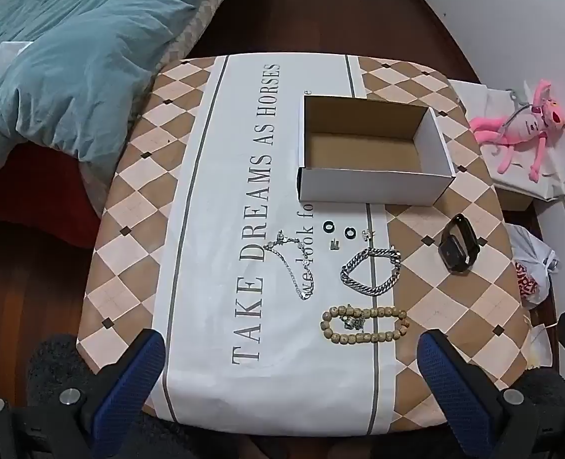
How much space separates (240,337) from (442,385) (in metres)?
0.253

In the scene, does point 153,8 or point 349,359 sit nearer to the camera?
point 349,359

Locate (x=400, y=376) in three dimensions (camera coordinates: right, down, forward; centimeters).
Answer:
(12.6, 15.7, 28.5)

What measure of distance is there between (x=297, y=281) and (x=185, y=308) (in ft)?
0.420

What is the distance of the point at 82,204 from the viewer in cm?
48.5

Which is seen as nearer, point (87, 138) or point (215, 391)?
point (215, 391)

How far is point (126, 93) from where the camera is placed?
40.4cm

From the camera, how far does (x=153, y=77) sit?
497 millimetres

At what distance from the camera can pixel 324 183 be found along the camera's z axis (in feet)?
1.108

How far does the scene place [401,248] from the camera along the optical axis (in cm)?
35.0

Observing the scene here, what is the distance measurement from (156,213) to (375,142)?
1.036 feet

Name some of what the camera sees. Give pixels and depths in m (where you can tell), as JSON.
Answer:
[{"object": "cloth-covered table", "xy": [137, 212], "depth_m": 0.374}, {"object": "thin silver chain", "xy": [290, 265]}, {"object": "pink plush toy", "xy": [525, 124], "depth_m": 0.676}, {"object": "wooden bead bracelet", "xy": [365, 327]}, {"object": "teal duvet", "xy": [52, 52]}, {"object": "black smart band", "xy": [460, 245]}]

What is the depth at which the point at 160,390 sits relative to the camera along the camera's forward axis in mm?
284

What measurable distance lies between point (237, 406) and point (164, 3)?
2.362 feet

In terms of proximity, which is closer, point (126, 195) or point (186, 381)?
point (186, 381)

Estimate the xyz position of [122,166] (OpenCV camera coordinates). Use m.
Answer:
(-0.238, -0.095, 0.408)

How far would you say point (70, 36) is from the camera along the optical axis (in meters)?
0.334

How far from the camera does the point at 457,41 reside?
1209 mm
